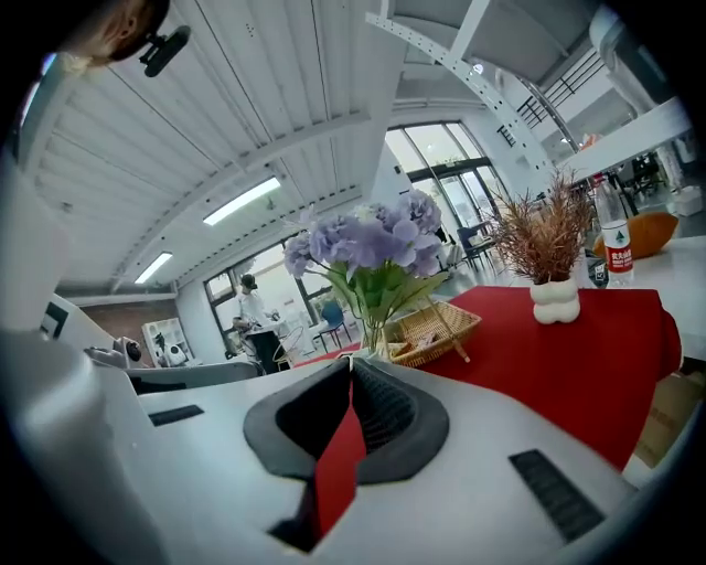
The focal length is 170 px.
From where this photo was taken, how far away is the spot at pixel (x=230, y=251) (metres)?
=> 3.4 m.
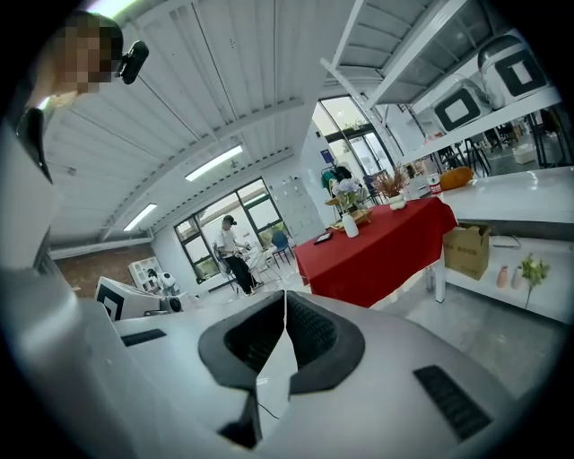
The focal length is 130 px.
From where this photo was taken, how far away is the spot at pixel (x=287, y=134) (metres)?
=> 3.0 m.
